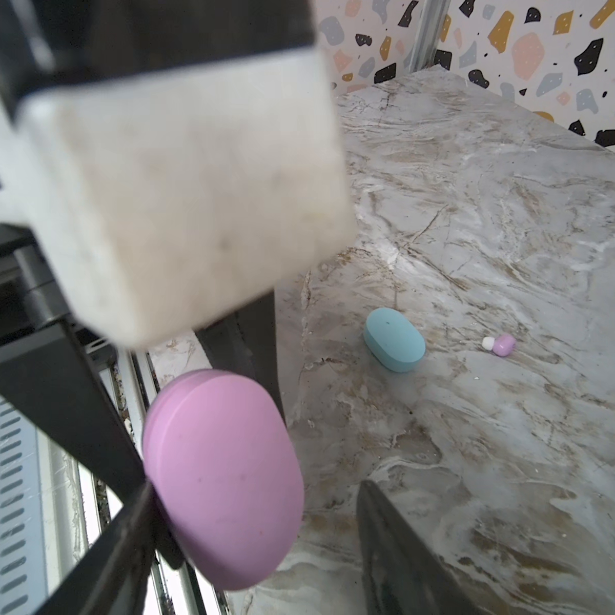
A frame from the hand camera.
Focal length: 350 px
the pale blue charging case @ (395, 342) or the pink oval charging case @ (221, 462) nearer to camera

pink oval charging case

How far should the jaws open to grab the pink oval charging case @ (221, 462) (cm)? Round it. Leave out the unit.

4

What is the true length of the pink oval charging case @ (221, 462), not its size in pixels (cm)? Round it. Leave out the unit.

6

